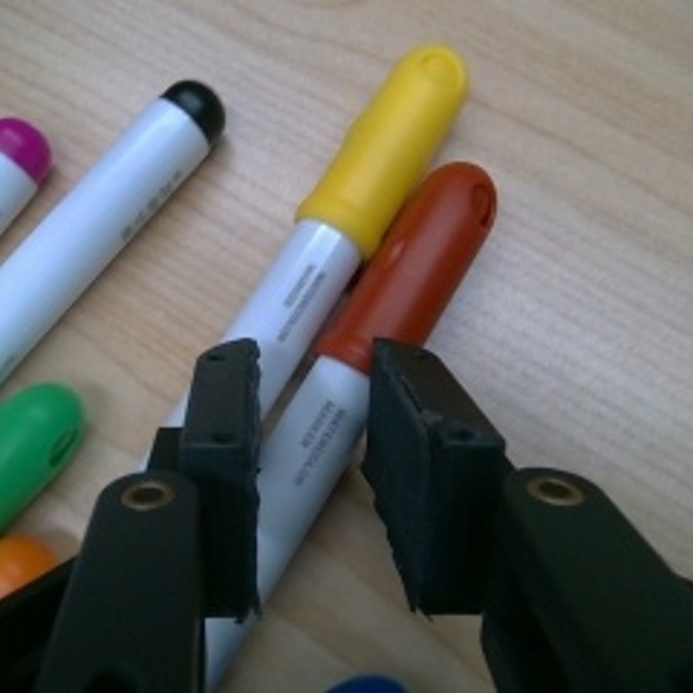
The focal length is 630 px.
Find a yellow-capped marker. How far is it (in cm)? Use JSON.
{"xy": [385, 137], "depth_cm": 12.0}
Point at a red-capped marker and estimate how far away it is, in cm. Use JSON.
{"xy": [405, 261], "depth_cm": 11.5}
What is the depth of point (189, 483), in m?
0.069
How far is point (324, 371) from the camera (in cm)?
11.2
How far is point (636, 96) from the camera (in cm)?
13.4
